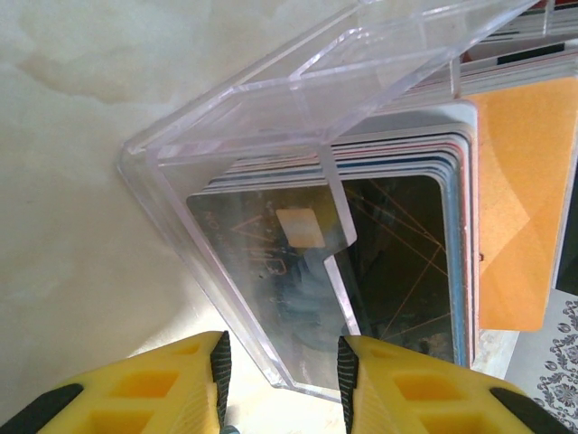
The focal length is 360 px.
Operator: The orange card located at (x=519, y=200): still ahead of the fingertips after they advance 30 mm in the direction they face? Return a boolean.
Robot: False
Operator: what in-plane offset gets the end effector aligned with the dark card located at (x=397, y=262) in the wrist cam view
Give it in millimeters. Reply in plain English.
Robot: 24 mm right and 30 mm up.
Operator: how far left or right do the fingers have to go to be in line with the orange card located at (x=519, y=200)
Give it in millimeters. Reply in plain English.
Robot: Looks like 58 mm right.
Operator: In camera terms, does the TCP go up or down to point at the orange card located at (x=519, y=200)? Reply in plain English.
Robot: Camera frame says up.
